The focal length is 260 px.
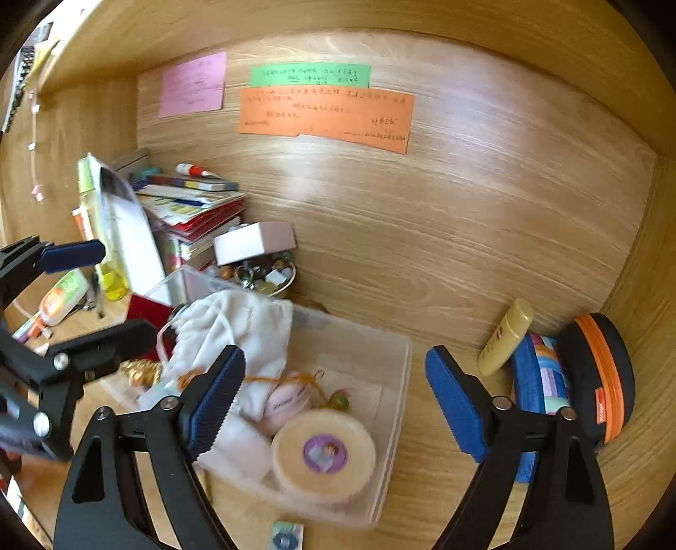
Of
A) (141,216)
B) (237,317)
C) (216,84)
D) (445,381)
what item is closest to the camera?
(445,381)

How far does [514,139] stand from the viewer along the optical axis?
18.2cm

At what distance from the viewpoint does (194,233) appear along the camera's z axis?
0.254 metres

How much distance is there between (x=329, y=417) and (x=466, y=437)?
11.3 cm

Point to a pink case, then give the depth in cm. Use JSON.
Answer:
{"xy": [287, 402], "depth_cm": 17.2}

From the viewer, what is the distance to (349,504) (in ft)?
0.367

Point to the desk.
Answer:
[427,499]

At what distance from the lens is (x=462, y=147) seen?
0.210 meters

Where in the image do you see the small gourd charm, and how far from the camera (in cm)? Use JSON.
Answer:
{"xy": [340, 401], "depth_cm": 21.7}

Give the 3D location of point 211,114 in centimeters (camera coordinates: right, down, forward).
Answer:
(-16.7, -22.8, 27.4)

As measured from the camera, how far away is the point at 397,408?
0.162 meters

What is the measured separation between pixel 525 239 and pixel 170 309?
38.2cm

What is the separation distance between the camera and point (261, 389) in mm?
168

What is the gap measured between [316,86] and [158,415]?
0.975 ft

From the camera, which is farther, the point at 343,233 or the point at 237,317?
the point at 343,233

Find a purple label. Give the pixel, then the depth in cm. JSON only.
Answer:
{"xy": [323, 455], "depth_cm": 13.8}

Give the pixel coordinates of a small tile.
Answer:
(287, 537)

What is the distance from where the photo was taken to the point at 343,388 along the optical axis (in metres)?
0.253

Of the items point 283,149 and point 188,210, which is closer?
point 188,210

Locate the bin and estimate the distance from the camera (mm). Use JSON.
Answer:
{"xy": [395, 427], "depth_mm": 151}

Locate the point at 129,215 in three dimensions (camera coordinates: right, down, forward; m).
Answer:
(-0.250, -0.080, 0.241)

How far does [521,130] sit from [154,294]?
405 millimetres

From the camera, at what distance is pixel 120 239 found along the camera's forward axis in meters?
0.282
